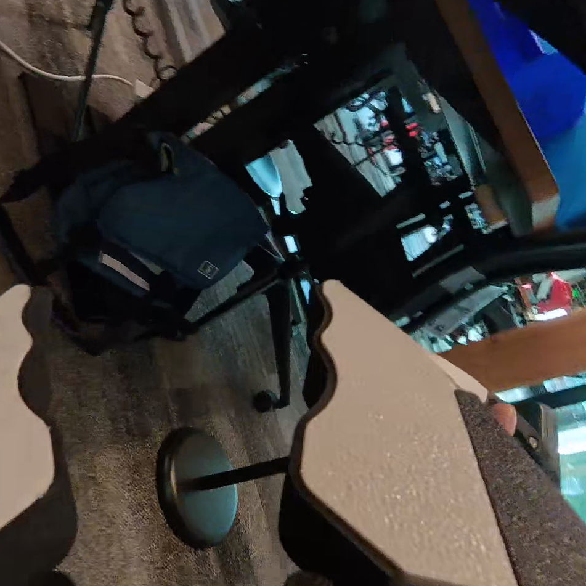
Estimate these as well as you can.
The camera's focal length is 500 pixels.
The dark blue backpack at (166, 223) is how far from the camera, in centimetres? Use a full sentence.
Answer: Looking through the camera, the dark blue backpack at (166, 223) is about 97.5 centimetres away.
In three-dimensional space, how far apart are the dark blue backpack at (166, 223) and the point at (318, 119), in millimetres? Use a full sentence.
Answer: The distance of the dark blue backpack at (166, 223) from the point at (318, 119) is about 378 millimetres.
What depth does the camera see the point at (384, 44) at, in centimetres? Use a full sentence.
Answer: From the viewpoint of this photo, the point at (384, 44) is 92.8 centimetres away.
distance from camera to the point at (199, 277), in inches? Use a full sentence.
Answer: The estimated depth of the point at (199, 277) from the camera is 44.8 inches.
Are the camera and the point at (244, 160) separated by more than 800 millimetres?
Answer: yes
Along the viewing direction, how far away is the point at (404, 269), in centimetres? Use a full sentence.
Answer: The point at (404, 269) appears at a camera distance of 112.3 centimetres.
